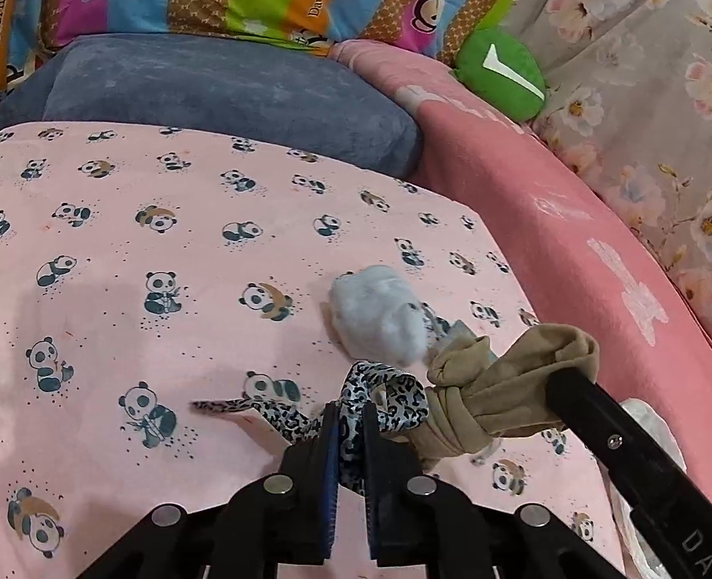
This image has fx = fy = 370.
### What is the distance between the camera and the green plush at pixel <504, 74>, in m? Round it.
1.02 meters

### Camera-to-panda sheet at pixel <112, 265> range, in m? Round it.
0.21 meters

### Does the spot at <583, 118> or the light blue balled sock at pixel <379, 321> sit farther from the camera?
The spot at <583, 118>

